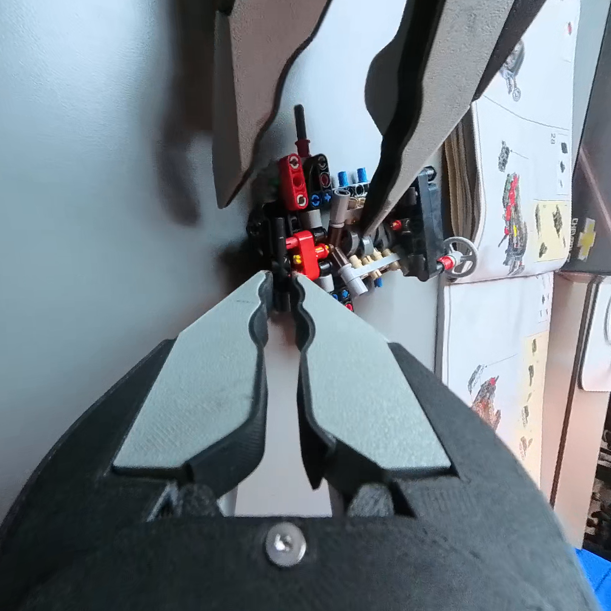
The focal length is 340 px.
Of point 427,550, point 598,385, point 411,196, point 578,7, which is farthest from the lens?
point 598,385

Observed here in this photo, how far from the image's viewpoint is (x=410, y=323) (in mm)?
252

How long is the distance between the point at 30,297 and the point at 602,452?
8.965 feet

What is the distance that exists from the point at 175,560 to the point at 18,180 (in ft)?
0.440

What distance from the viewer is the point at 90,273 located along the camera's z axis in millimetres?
131

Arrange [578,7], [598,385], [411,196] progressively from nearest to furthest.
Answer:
[411,196] < [578,7] < [598,385]

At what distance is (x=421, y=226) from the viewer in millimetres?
175

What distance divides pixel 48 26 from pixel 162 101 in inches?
1.63

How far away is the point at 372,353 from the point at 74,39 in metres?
0.152

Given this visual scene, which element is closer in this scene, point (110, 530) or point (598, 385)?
point (110, 530)

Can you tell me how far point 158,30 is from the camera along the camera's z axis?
0.136m

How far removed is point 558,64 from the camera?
0.327 m

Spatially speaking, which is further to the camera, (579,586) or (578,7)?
(578,7)

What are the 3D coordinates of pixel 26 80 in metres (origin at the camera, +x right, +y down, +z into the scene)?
(-0.097, -0.078, 0.114)

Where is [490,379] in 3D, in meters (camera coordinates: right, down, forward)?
(0.167, 0.067, 0.323)

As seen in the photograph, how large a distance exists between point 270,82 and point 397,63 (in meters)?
0.066

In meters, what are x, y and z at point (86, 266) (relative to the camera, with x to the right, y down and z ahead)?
(-0.087, -0.015, 0.130)

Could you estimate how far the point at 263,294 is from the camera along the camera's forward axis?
0.119 m

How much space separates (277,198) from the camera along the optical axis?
17.6cm

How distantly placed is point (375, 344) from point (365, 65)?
184 mm

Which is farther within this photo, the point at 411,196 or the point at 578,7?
the point at 578,7

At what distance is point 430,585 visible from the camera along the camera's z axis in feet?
0.153

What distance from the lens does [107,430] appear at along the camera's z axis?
0.068 meters
